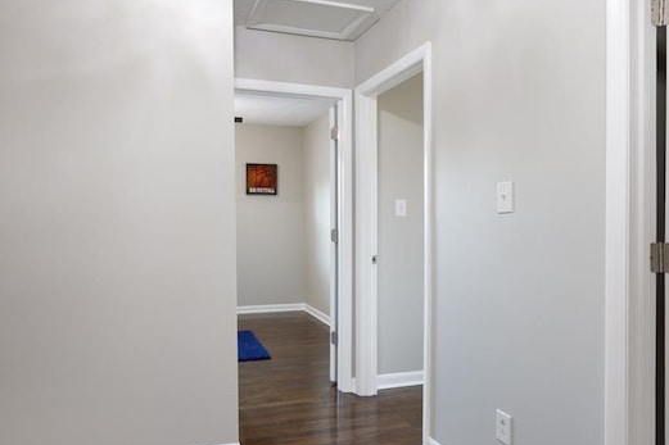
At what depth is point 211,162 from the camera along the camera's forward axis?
2420mm

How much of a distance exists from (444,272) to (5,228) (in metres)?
1.97

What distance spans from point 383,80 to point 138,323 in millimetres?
1955

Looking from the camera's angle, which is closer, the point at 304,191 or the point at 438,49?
the point at 438,49

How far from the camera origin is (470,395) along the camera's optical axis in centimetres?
228

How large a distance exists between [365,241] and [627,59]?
209cm

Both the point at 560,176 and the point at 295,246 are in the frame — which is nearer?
the point at 560,176

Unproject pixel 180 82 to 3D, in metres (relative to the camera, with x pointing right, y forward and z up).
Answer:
(-0.72, 2.37, 0.65)

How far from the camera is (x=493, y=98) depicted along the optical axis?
2137 mm

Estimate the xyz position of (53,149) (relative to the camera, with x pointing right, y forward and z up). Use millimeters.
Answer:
(-1228, 2191, 319)

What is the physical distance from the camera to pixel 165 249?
2.35m

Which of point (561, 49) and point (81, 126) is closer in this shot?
point (561, 49)

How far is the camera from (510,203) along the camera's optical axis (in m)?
2.03

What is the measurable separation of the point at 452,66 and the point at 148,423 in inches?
86.2

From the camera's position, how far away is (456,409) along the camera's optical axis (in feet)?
7.81

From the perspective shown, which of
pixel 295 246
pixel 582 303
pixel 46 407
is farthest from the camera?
pixel 295 246

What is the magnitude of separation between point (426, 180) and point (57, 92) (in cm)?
176

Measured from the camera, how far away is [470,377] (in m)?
2.28

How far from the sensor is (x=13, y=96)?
2139mm

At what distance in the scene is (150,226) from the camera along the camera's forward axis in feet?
7.64

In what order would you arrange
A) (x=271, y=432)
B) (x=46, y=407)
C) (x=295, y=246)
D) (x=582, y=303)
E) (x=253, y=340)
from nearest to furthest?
(x=582, y=303), (x=46, y=407), (x=271, y=432), (x=253, y=340), (x=295, y=246)

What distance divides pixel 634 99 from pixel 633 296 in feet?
1.94

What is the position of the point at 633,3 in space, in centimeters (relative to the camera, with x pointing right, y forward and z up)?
(89, 156, 65)
